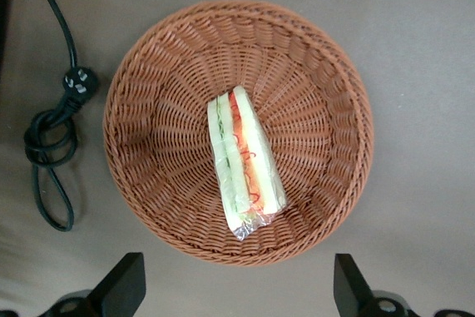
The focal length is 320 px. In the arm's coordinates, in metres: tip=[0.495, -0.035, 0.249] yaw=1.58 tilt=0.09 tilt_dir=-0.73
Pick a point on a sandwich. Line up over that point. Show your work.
Sandwich: pixel (243, 160)
Where the gripper would land: (261, 176)
Gap right in the picture ≈ -0.018 m
Gap up in the picture ≈ 0.012 m
Picture right, in the arm's axes = (cos(yaw), sin(yaw)) = (cos(1.58), sin(1.58)) = (-0.009, 1.000)
Picture up, in the arm's axes = (-sin(yaw), cos(yaw)) = (-1.000, -0.009)
Move = gap right * picture right + gap up * picture up = -0.018 * (-0.009, 1.000) + 0.012 * (-1.000, -0.009) = (-0.012, -0.018) m
Target = tip + move = (0.495, -0.035) + (-0.012, -0.018) = (0.483, -0.053) m
Distance to move = sqrt((-0.012)^2 + (-0.018)^2) = 0.022 m
Lined up already (within 0.02 m)? 0.022 >= 0.02, so no
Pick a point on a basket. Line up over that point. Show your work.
Basket: pixel (330, 101)
Where the gripper would land: (261, 176)
Gap right in the picture ≈ 0.073 m
Gap up in the picture ≈ 0.063 m
Picture right, in the arm's axes = (cos(yaw), sin(yaw)) = (cos(1.58), sin(1.58)) = (-0.009, 1.000)
Picture up, in the arm's axes = (-sin(yaw), cos(yaw)) = (-1.000, -0.009)
Move = gap right * picture right + gap up * picture up = 0.073 * (-0.009, 1.000) + 0.063 * (-1.000, -0.009) = (-0.064, 0.072) m
Target = tip + move = (0.495, -0.035) + (-0.064, 0.072) = (0.431, 0.037) m
Distance to move = sqrt((-0.064)^2 + 0.072^2) = 0.096 m
Lined up already (within 0.02 m)? 0.096 >= 0.02, so no
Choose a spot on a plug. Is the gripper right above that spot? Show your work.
Plug: pixel (80, 84)
Where the gripper would land: (261, 176)
Gap right in the picture ≈ -0.206 m
Gap up in the picture ≈ 0.085 m
Picture right, in the arm's axes = (cos(yaw), sin(yaw)) = (cos(1.58), sin(1.58)) = (-0.009, 1.000)
Picture up, in the arm's axes = (-sin(yaw), cos(yaw)) = (-1.000, -0.009)
Move = gap right * picture right + gap up * picture up = -0.206 * (-0.009, 1.000) + 0.085 * (-1.000, -0.009) = (-0.083, -0.207) m
Target = tip + move = (0.495, -0.035) + (-0.083, -0.207) = (0.412, -0.242) m
Distance to move = sqrt((-0.083)^2 + (-0.207)^2) = 0.223 m
Lined up (within 0.02 m)? 0.223 >= 0.02, so no
